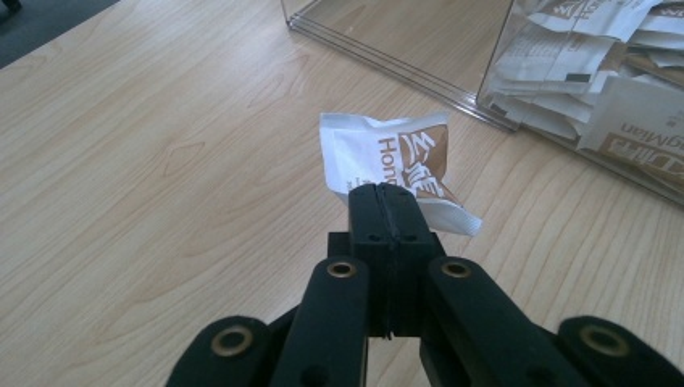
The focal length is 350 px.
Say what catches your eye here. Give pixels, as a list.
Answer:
- clear box wall [387,62]

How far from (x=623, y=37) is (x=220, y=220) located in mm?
216

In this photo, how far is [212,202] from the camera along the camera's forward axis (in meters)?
0.20

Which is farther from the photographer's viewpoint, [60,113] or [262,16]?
[262,16]

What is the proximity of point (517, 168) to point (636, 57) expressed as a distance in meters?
0.08

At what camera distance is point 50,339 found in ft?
0.53

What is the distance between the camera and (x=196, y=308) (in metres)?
0.17

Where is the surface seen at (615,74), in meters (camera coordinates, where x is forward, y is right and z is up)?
(0.161, 0.128, 0.055)

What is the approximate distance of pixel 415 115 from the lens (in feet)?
0.72

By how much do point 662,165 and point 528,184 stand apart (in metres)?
0.06

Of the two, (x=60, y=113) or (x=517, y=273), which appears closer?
(x=517, y=273)

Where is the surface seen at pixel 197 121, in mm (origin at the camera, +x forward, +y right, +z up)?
(226, -93, 46)

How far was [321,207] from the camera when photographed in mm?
191

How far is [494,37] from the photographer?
253 mm

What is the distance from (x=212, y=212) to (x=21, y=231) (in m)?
0.11

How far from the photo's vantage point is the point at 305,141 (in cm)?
21.4

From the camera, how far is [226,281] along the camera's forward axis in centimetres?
17.2

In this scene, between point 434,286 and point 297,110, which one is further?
point 297,110
